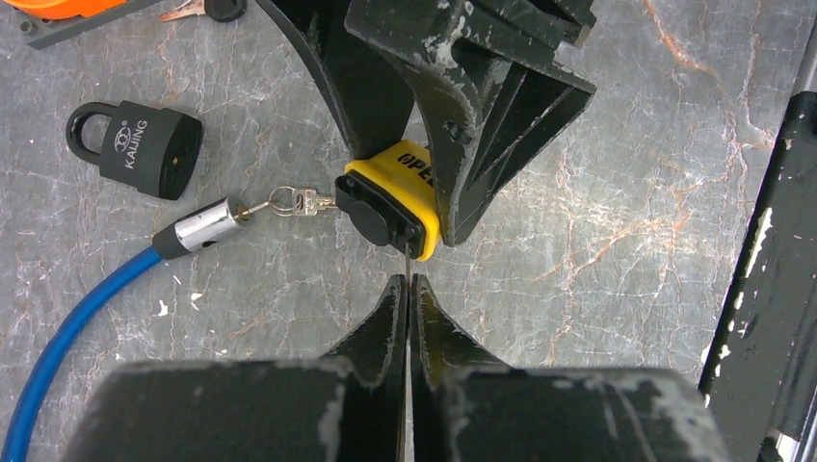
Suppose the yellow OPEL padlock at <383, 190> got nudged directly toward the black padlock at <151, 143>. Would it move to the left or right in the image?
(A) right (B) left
B
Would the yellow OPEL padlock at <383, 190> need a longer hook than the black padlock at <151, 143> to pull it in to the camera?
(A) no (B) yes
A
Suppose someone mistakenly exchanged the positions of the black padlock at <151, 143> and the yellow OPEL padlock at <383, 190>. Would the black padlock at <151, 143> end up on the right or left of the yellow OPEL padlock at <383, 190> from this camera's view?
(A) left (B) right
B
